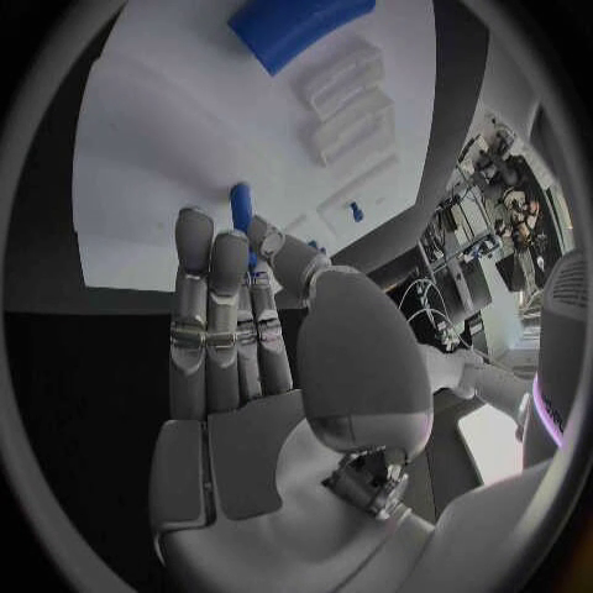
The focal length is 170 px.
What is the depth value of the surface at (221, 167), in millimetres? 108 mm
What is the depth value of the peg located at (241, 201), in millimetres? 114 mm
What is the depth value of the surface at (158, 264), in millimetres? 165 mm
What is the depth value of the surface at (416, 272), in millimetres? 1302 mm
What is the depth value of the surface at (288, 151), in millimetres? 118 mm
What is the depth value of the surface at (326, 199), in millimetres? 187 mm
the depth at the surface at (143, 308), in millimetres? 232 mm
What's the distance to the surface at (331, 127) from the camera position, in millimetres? 108 mm
